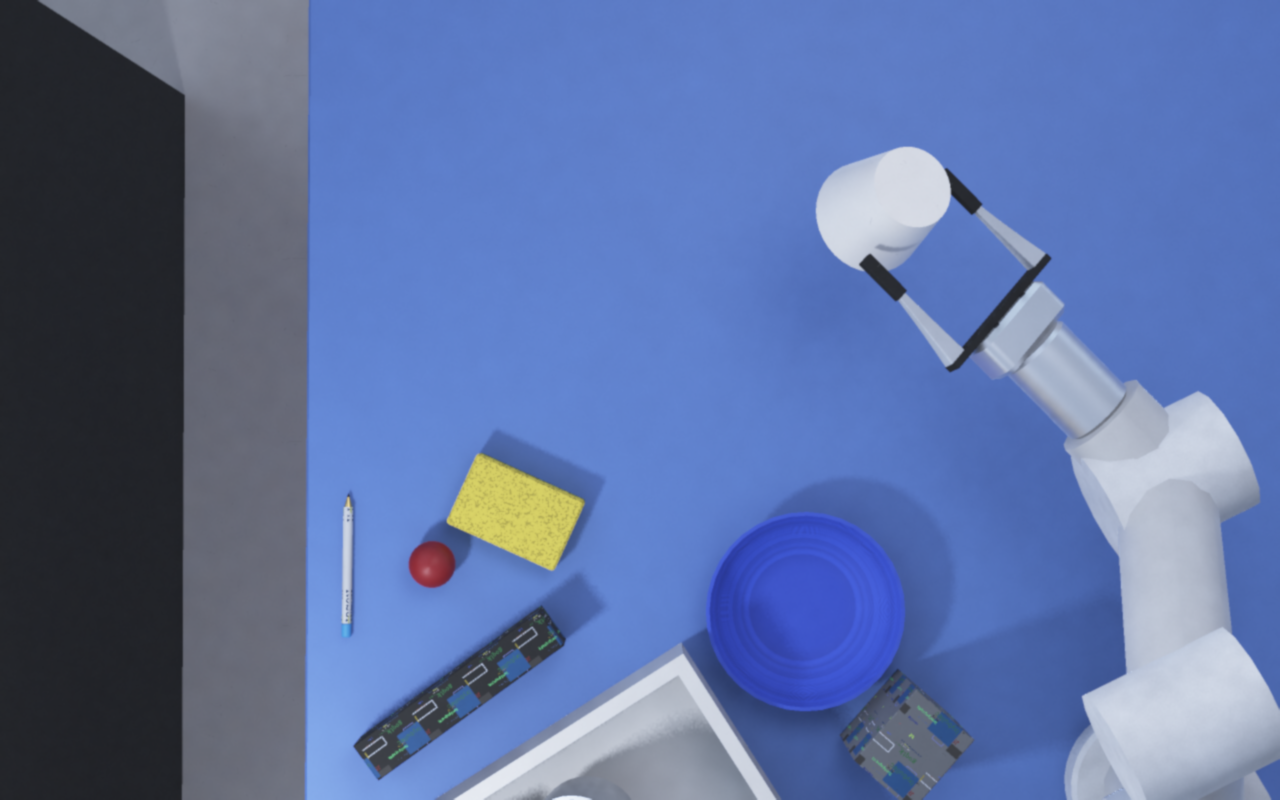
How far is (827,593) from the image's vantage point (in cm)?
175.8

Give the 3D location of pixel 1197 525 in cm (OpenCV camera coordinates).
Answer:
(40.3, 9.1, 148.5)

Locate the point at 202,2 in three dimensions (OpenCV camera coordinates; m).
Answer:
(-0.570, -0.518, 2.674)

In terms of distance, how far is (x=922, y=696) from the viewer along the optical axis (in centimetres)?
164.0

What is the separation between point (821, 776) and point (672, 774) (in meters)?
0.128

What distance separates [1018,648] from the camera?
5.783ft

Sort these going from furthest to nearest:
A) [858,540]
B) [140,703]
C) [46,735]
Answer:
1. [140,703]
2. [46,735]
3. [858,540]

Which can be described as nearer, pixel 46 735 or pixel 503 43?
pixel 503 43

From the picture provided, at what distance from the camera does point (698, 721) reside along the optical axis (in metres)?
1.760

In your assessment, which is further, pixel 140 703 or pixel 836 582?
pixel 140 703

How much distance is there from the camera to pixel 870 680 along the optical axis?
5.666 feet

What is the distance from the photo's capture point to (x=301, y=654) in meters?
2.679

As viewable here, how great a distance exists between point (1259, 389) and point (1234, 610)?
0.191m

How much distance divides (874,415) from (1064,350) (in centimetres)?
27.0

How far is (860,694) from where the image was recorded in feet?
5.784

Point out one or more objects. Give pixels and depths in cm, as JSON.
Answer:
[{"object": "bowl", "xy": [805, 611], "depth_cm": 175.9}, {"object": "cup", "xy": [882, 206], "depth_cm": 148.8}]

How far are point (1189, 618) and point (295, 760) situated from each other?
1536 mm

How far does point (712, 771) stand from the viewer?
1760 mm
